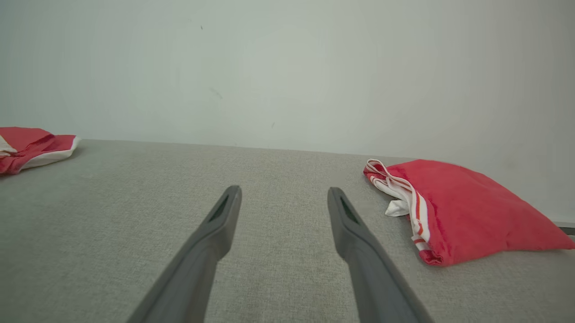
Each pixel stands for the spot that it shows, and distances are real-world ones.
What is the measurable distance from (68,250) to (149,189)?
0.358 feet

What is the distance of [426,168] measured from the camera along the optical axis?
31.2cm

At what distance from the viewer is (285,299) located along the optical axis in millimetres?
181

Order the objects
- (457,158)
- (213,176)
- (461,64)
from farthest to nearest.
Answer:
1. (457,158)
2. (461,64)
3. (213,176)

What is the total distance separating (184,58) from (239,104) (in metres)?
0.183

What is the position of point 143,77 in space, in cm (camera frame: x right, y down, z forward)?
(-40.1, -23.8, 61.9)

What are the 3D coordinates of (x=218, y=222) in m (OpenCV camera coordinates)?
(-0.025, 0.023, 0.082)

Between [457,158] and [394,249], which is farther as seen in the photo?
[457,158]

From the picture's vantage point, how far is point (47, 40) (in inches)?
23.53

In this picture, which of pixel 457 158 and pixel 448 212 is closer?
pixel 448 212

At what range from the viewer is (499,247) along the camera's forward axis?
0.723ft

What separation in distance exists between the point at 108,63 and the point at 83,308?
0.682 m

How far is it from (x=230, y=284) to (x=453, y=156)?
0.709 meters

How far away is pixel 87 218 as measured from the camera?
0.835ft

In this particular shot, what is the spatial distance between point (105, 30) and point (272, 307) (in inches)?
30.53

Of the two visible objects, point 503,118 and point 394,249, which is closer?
point 394,249

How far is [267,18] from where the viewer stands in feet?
1.731

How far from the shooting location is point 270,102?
2.024 ft

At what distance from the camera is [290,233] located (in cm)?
23.6

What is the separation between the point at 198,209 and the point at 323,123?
451 millimetres

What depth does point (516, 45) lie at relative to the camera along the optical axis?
1.639ft

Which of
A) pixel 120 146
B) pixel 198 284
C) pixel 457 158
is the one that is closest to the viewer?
pixel 198 284

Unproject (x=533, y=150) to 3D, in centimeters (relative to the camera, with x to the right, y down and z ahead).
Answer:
(72.3, -3.0, 60.8)
